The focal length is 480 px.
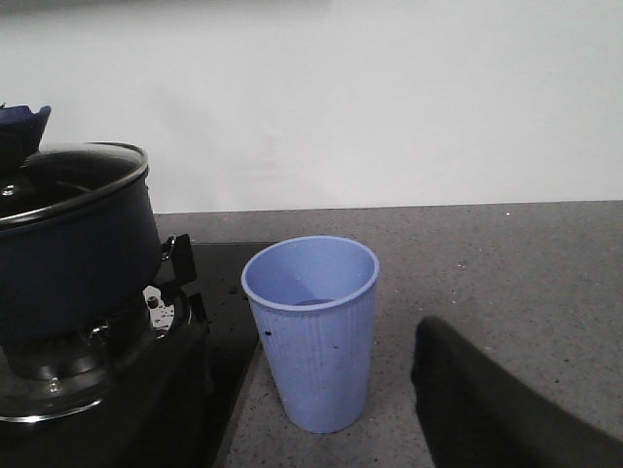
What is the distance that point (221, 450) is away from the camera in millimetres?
300

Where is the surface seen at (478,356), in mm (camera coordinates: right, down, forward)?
(32, 26, 93)

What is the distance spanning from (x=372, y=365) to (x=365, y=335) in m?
0.09

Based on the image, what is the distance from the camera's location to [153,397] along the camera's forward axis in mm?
79

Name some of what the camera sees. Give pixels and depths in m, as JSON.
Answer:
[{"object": "grey speckled counter", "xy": [506, 264], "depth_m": 0.465}, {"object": "ribbed pale blue cup", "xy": [313, 332], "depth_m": 0.258}]

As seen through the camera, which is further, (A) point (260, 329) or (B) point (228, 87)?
(B) point (228, 87)

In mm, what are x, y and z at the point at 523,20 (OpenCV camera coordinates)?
(227, -222, 526)

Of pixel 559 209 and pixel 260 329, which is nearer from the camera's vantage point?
pixel 260 329

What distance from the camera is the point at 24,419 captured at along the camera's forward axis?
12.96 inches

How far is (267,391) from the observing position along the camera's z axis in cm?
34.3

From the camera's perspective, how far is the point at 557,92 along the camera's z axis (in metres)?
0.55

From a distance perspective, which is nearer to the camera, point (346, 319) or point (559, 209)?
point (346, 319)

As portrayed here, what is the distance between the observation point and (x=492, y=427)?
0.07 metres

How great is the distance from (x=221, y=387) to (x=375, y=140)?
0.37 meters

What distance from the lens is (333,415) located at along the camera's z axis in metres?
0.30

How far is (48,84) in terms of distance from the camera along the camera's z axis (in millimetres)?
604

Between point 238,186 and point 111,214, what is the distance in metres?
0.33

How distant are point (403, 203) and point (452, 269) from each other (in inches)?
7.12
